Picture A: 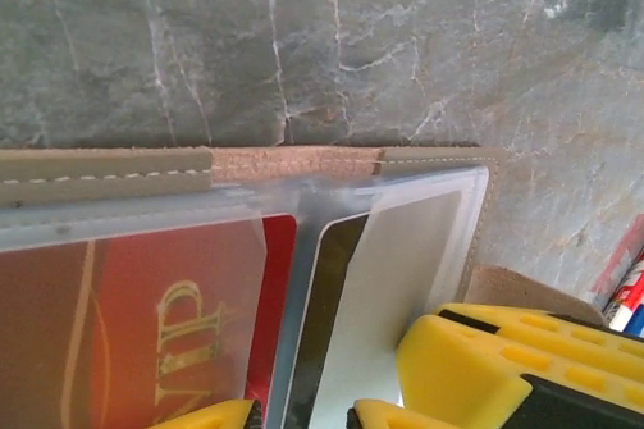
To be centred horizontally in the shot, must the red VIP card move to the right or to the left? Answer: Right
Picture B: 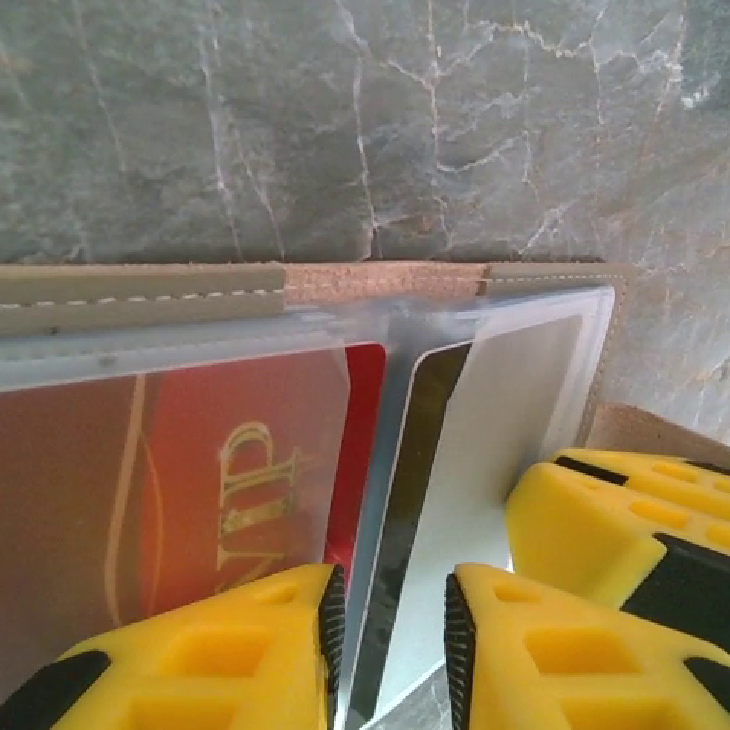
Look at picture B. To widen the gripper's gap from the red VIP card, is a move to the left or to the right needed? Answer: Right
